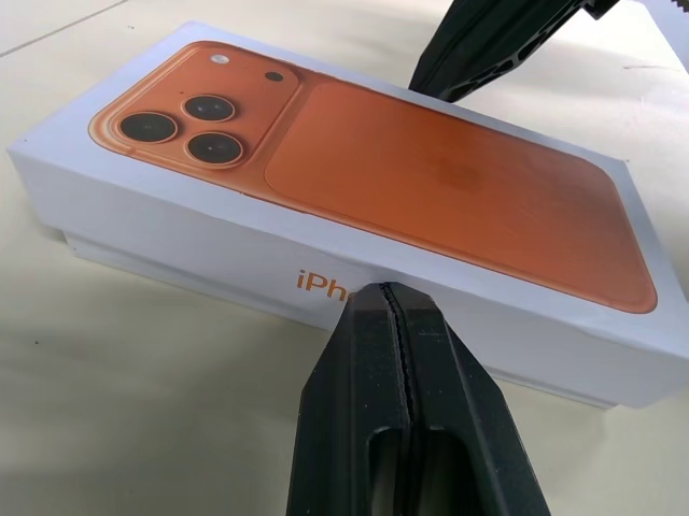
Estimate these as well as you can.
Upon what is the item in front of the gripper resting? A pale, flat surface
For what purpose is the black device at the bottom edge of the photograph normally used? Gripping and holding objects
Which is nearer to us in this shot, the spot at (422, 275) or the spot at (365, 360)? the spot at (365, 360)
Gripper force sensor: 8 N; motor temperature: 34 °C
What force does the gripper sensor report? The gripper force sensor reports 8 N.
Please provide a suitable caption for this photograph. A black gripper is positioned at a white iPhone box bearing a picture of an orange phone.
So how far away from us is the white box at (120, 257) in this picture? (Unit: cm) about 11.9 centimetres
Depth to the spot at (519, 20), please. (Unit: cm) about 13.9 centimetres
